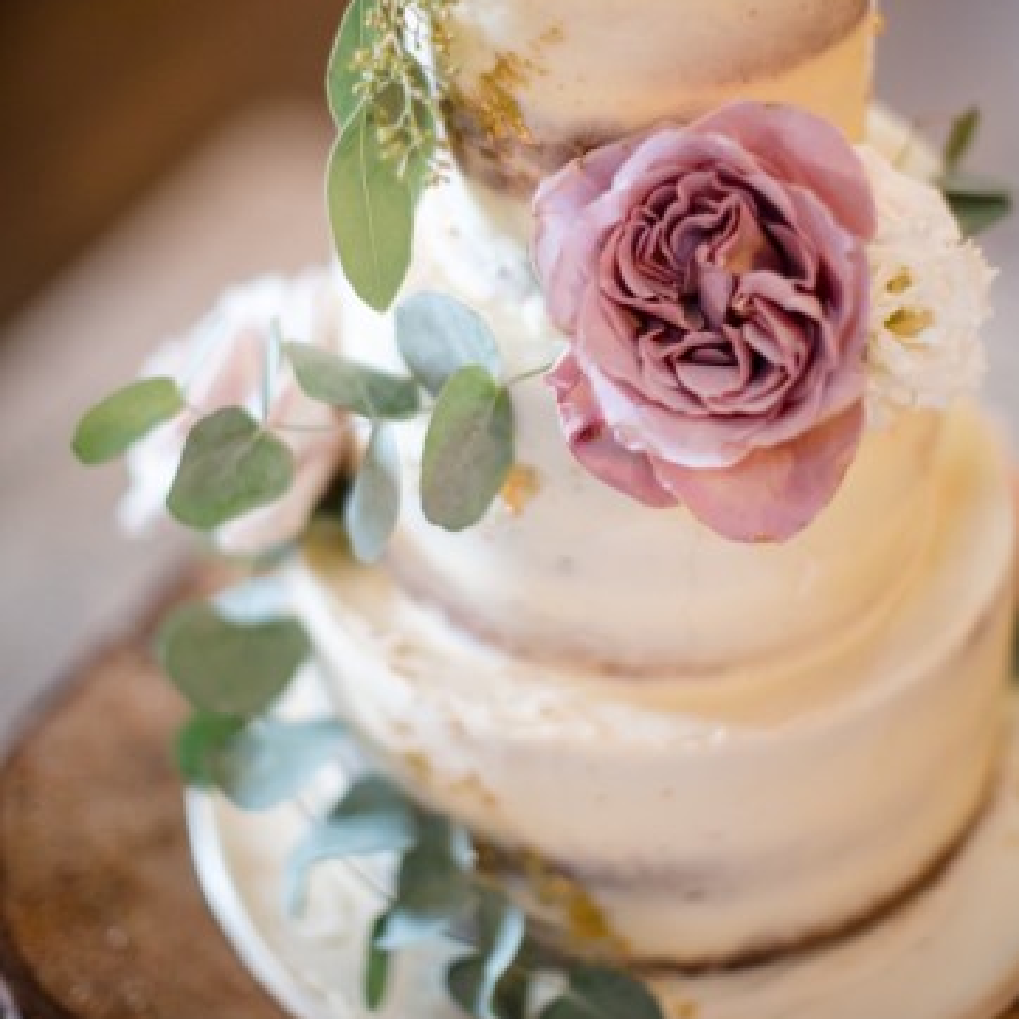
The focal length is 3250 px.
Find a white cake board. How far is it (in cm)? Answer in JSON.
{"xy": [730, 1011], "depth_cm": 103.0}
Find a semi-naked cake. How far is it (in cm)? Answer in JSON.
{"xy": [603, 595], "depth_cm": 97.4}
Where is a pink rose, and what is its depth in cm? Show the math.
Location: (710, 311)
Edge pixels: (705, 119), (727, 536)
Apparent size = √((727 - 705)² + (536 - 119)²) = 418 px
Actual size ≈ 11.1 cm
Distance from the camera = focal length · actual size / apparent size = 3250 · 11.1 / 418 = 86.3 cm
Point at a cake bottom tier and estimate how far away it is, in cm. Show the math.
Location: (705, 752)
Edge pixels: (389, 769), (1003, 719)
Apparent size = √((1003 - 389)² + (769 - 719)²) = 616 px
Actual size ≈ 19.1 cm
Distance from the camera = focal length · actual size / apparent size = 3250 · 19.1 / 616 = 100.8 cm
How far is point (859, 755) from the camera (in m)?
1.000
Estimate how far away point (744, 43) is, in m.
0.907
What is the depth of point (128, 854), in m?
1.128
